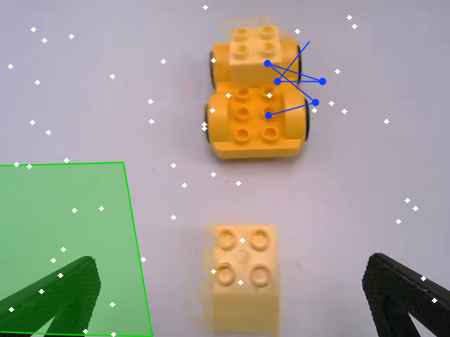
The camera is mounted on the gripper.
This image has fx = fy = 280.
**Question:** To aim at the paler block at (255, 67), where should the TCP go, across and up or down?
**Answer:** 1.4 centimetres to the right; 5.7 centimetres up.

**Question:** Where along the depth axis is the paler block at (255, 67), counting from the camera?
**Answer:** 16.3 centimetres.

